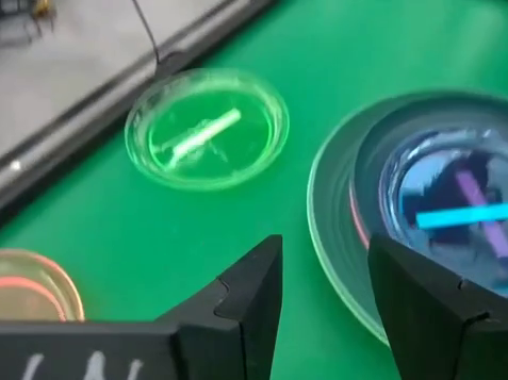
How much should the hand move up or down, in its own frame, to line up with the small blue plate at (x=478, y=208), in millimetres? 45 mm down
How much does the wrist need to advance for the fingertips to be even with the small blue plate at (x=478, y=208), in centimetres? 15.1 cm
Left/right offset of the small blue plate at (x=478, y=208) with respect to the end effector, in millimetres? 134 mm to the right
